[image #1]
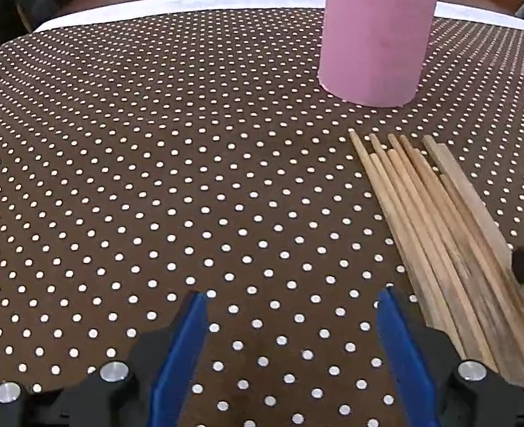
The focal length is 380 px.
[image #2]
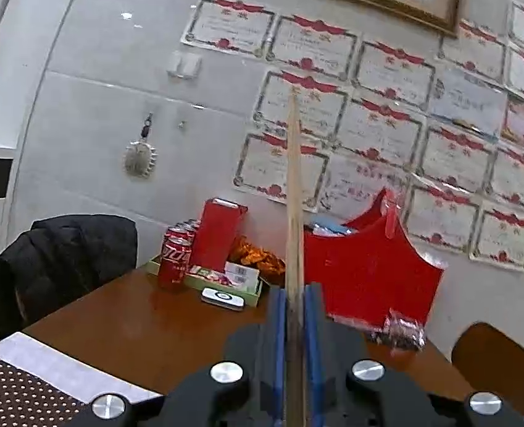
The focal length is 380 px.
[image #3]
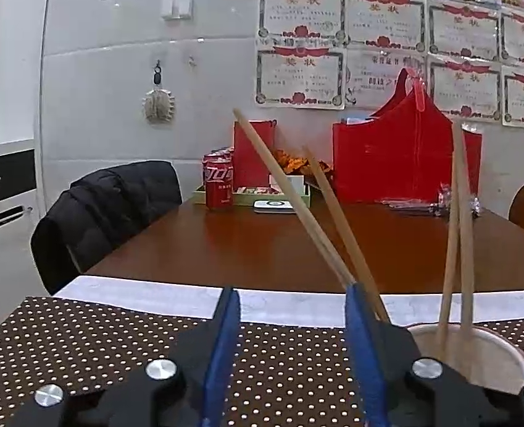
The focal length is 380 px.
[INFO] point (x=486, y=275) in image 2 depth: 1.134 m
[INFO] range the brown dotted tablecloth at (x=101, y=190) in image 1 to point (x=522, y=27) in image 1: 0.638 m
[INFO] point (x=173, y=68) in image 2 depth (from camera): 1.155 m
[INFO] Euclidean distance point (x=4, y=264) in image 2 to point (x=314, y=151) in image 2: 0.899 m
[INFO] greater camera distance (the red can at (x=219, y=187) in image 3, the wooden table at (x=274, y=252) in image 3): the red can
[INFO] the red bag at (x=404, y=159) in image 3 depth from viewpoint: 0.933 m
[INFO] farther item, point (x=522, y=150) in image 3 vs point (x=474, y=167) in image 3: point (x=522, y=150) in image 3
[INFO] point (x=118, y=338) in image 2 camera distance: 0.556 m
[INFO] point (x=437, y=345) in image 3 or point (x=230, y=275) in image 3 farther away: point (x=230, y=275) in image 3
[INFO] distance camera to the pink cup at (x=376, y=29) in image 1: 0.219 m
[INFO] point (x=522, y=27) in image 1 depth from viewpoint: 0.456 m
